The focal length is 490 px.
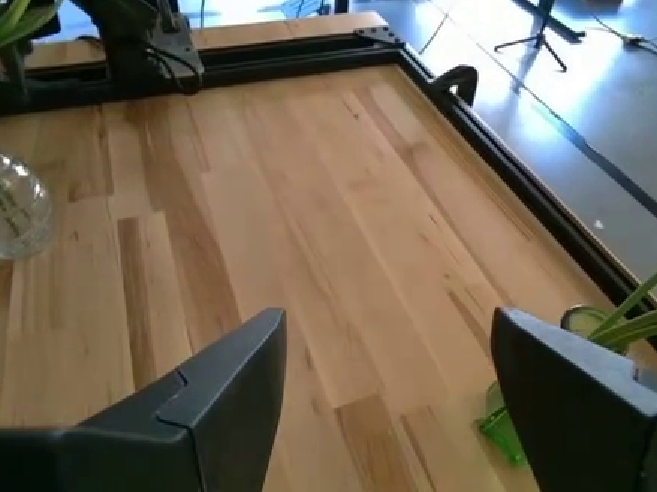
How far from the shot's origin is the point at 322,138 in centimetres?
58.3

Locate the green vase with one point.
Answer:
(506, 432)

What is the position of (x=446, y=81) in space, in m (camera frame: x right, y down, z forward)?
(0.157, -0.218, 0.635)

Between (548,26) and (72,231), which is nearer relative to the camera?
(72,231)

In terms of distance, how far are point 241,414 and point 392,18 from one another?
322.0 cm

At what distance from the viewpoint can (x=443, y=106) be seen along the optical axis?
0.63m

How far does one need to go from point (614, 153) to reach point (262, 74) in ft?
6.53

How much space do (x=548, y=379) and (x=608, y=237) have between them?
194.6 cm

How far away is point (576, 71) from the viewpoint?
259.2 centimetres

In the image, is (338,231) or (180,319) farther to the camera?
(338,231)

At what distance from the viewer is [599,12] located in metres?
3.10

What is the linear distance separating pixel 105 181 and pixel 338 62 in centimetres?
36.1

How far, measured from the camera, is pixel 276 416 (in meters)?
0.10

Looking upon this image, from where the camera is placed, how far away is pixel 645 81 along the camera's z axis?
8.408ft

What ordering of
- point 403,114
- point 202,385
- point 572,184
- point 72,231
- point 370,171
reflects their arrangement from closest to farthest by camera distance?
point 202,385 < point 72,231 < point 370,171 < point 403,114 < point 572,184

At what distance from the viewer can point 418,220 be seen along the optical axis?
494mm

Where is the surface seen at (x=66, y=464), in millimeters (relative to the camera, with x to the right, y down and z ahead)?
(-20, 17, 38)

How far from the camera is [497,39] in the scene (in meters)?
2.80
